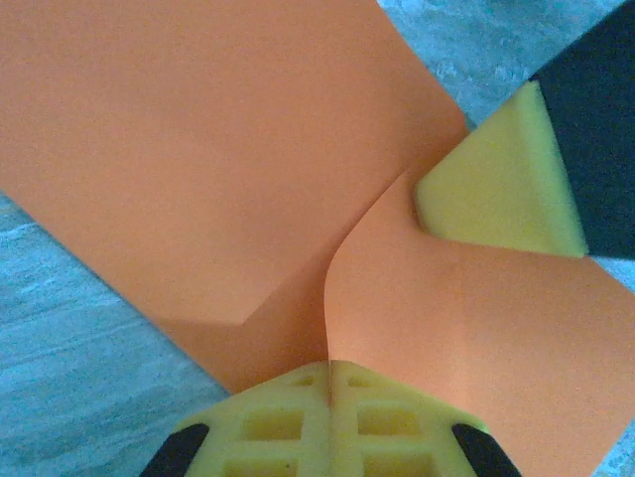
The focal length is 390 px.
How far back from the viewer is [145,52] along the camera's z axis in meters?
0.083

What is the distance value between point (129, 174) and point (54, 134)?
1.5 centimetres

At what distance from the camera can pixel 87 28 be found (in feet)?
0.259

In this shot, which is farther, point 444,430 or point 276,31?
point 276,31

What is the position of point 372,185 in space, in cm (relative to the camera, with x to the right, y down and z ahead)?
(1.3, -1.4, 10.3)

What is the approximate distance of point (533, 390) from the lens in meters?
0.122

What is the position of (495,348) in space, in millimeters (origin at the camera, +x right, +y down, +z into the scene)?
(52, 33, 116)

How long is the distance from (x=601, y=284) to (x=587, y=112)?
3.70 inches

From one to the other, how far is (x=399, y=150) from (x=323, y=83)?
27 mm

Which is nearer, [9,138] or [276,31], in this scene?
[9,138]

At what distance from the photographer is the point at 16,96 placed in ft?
0.241

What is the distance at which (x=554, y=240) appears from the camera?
0.242ft

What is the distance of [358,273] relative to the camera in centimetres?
9.9

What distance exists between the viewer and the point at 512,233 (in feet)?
0.264

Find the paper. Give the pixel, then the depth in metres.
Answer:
(199,169), 0.086 metres

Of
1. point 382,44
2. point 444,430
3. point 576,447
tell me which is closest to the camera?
point 444,430

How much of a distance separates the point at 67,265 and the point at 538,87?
0.316 ft

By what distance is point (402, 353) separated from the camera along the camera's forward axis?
10.3cm
